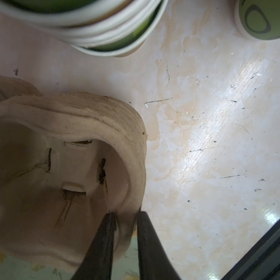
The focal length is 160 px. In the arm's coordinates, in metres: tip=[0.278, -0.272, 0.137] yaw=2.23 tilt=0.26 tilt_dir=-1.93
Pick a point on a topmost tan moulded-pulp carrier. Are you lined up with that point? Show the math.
Topmost tan moulded-pulp carrier: pixel (67, 117)
Where the gripper would land: (123, 222)
Gap right in the picture ≈ -0.026 m
Gap up in the picture ≈ 0.061 m
Picture right, in the arm's axes = (cos(yaw), sin(yaw)) = (cos(2.23), sin(2.23)) = (-0.612, 0.790)
Picture up, in the arm's axes = (-sin(yaw), cos(yaw)) = (-0.790, -0.612)
Move = gap right * picture right + gap up * picture up = -0.026 * (-0.612, 0.790) + 0.061 * (-0.790, -0.612) = (-0.032, -0.058) m
New position = tip + move = (0.278, -0.272) + (-0.032, -0.058) = (0.246, -0.330) m
Length of the move = sqrt((-0.032)^2 + (-0.058)^2) = 0.066 m
Lined up (within 0.02 m)? 0.066 >= 0.02, so no
